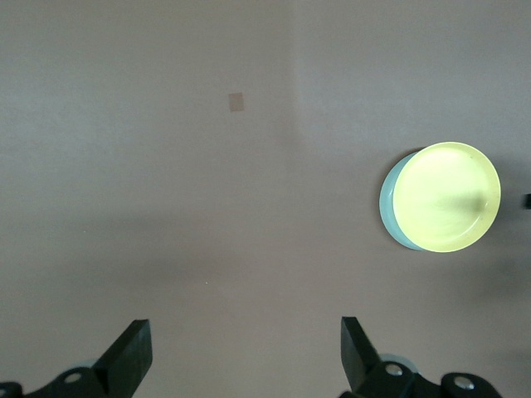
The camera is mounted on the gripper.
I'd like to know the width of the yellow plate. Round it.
Approximately 18 centimeters.

